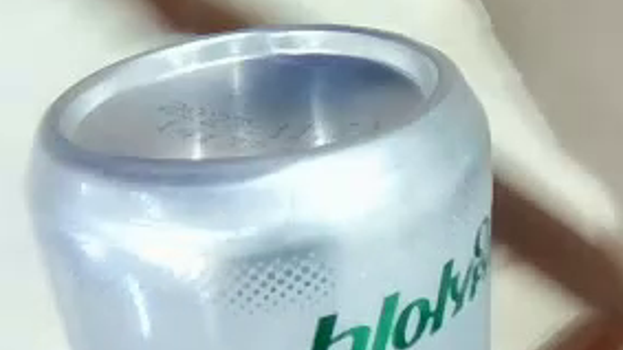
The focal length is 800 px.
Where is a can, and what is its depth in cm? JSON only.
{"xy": [260, 199], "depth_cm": 7.9}
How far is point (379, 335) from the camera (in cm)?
8.6
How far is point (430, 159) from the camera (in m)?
0.09
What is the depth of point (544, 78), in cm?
35.2
